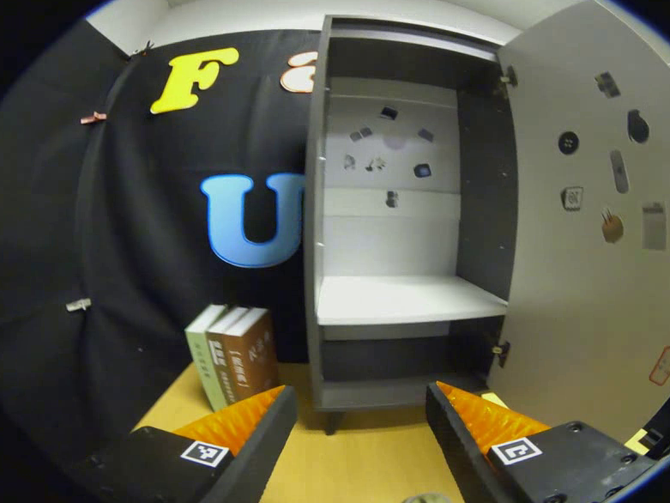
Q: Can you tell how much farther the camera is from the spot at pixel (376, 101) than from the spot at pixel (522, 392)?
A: 0.321 meters.
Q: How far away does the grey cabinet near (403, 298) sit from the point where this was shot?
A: 0.508 meters.
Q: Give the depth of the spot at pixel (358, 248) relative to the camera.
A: 0.697 meters.
